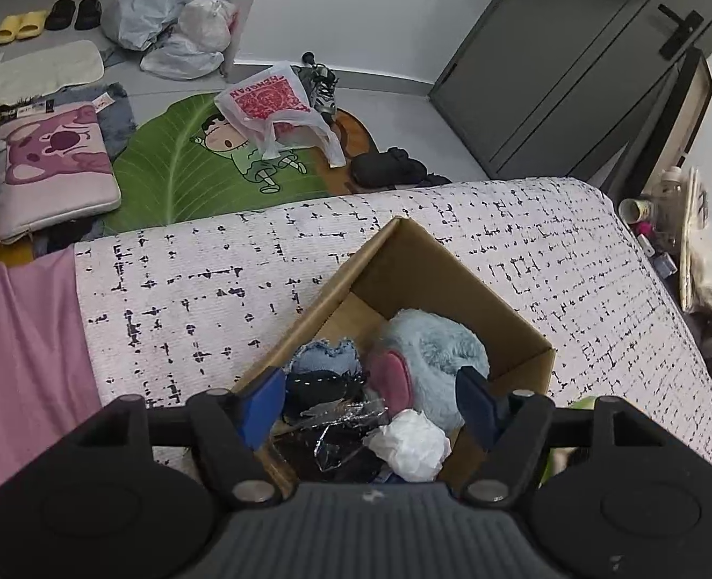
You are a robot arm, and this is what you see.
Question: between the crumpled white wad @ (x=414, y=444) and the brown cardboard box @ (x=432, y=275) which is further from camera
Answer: brown cardboard box

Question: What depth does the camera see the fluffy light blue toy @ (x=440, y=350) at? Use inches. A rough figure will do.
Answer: 10

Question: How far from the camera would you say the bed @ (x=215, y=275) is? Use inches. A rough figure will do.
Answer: 11

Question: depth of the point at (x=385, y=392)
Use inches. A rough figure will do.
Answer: 10

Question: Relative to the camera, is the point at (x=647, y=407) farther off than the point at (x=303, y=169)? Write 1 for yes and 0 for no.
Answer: 0

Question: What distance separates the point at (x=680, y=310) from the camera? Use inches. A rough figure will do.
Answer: 27

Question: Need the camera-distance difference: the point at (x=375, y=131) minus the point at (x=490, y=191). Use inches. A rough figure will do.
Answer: 32

